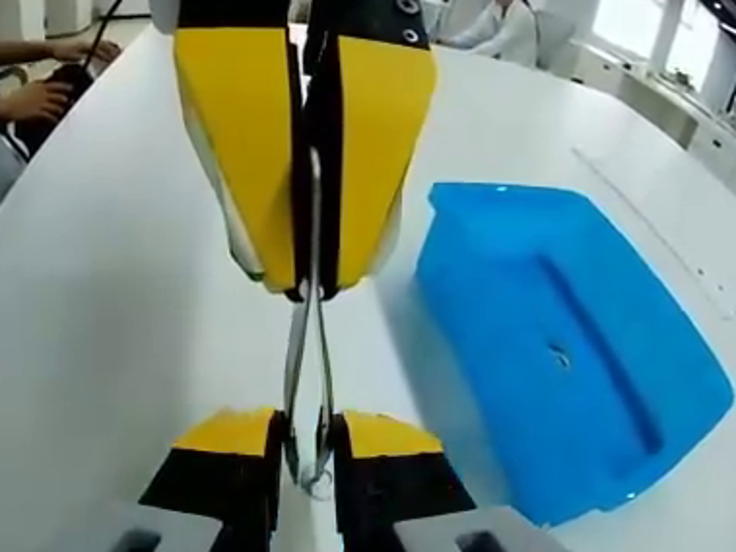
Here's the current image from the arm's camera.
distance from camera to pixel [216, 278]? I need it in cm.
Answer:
roughly 19.2 centimetres
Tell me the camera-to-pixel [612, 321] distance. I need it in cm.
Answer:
roughly 21.5 centimetres
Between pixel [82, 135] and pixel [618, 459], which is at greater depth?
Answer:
pixel [82, 135]
